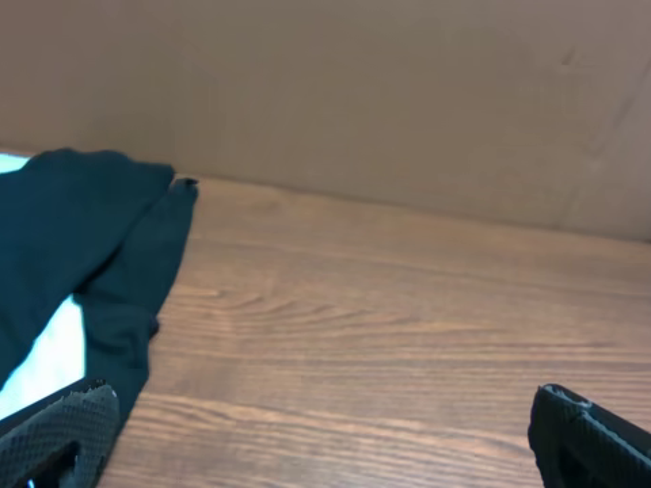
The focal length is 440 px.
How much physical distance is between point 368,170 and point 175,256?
0.963 feet

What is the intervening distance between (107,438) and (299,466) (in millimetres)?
196

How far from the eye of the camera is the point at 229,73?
0.537 metres

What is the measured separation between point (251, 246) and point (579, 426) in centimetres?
41.9

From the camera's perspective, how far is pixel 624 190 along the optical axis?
1.994 ft

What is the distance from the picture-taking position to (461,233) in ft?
1.920

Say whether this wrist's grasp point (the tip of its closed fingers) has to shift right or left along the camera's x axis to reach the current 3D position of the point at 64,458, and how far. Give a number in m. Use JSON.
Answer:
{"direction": "left", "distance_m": 0.047}

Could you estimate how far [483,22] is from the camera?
0.491 metres

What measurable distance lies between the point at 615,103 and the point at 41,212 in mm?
657

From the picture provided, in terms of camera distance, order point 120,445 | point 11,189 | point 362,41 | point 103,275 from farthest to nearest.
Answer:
point 362,41
point 11,189
point 103,275
point 120,445

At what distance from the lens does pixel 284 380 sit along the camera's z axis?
1.054 feet

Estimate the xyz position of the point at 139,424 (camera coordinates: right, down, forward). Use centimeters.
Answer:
(-11.5, 11.2, 27.0)

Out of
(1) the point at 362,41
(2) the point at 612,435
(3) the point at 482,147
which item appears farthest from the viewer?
(3) the point at 482,147

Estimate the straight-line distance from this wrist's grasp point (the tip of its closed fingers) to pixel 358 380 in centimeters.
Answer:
24.8

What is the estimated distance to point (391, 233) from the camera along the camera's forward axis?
55.4 centimetres

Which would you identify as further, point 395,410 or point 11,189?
point 11,189

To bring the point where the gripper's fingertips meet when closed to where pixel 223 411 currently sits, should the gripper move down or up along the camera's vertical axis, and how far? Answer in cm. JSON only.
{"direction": "down", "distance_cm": 7.6}

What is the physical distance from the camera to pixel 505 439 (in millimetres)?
304

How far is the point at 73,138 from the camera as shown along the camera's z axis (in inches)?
23.65

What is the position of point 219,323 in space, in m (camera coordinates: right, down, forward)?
(-0.088, 0.065, 0.363)

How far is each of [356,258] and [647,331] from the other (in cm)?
30.9

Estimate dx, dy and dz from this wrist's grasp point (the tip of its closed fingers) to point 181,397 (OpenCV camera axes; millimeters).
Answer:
(-95, 69, 198)

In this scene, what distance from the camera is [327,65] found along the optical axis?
1.724 feet

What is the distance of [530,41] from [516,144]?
126 millimetres

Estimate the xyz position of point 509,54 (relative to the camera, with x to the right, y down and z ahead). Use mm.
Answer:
(214, -220, 510)

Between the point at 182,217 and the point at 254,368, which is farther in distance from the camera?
the point at 182,217

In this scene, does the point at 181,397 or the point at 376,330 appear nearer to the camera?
the point at 181,397
